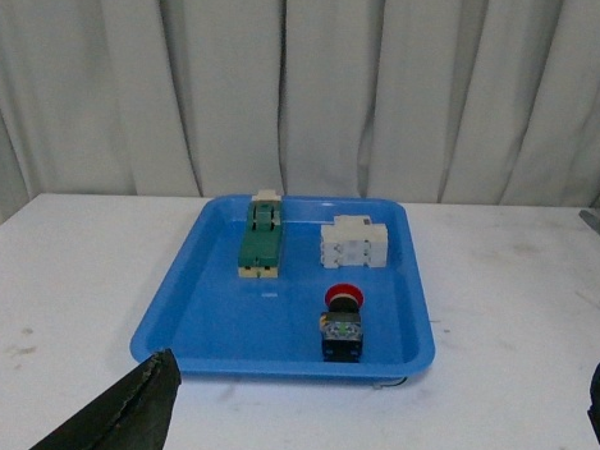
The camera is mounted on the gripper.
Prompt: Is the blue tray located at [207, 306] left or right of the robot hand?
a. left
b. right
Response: a

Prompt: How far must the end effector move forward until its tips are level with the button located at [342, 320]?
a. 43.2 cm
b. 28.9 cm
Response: b

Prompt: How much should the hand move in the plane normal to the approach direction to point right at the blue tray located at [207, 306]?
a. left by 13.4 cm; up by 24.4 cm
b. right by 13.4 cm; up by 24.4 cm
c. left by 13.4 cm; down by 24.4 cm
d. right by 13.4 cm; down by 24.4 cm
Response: c

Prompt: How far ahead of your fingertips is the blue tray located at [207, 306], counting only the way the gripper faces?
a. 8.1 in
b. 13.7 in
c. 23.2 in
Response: b

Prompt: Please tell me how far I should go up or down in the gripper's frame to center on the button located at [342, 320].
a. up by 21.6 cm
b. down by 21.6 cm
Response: b

